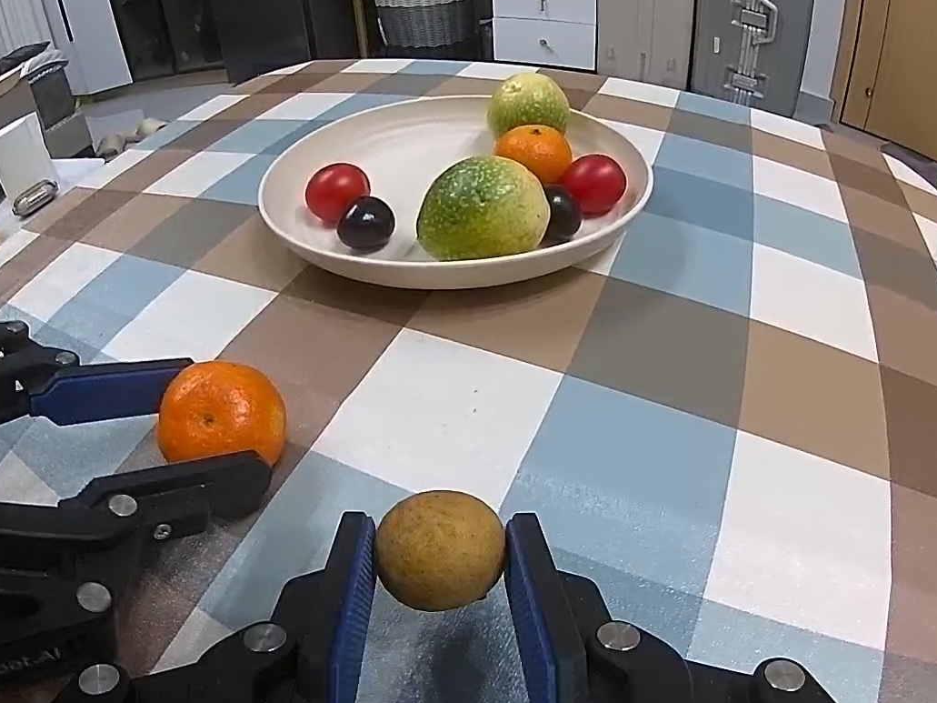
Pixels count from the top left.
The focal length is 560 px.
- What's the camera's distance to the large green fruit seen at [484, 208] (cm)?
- 19.7 centimetres
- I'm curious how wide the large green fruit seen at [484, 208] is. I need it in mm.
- 50 millimetres
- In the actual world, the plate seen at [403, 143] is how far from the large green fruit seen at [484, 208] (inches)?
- 6.4 inches
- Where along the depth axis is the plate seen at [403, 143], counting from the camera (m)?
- 0.326 metres
